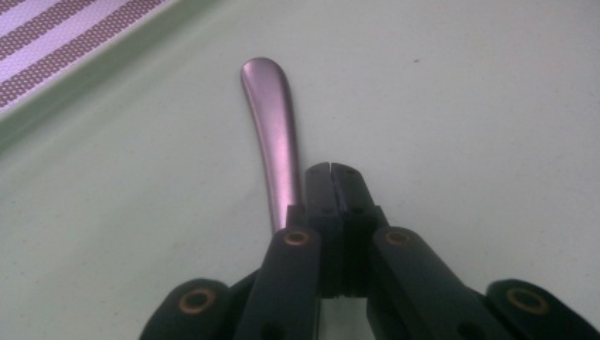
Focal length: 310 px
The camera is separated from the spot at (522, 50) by 5.8 inches.
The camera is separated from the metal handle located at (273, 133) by 4.7 inches.
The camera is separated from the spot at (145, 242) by 4.1 inches.
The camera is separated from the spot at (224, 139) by 4.7 inches.
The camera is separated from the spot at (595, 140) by 5.2 inches.
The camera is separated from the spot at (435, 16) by 5.9 inches.
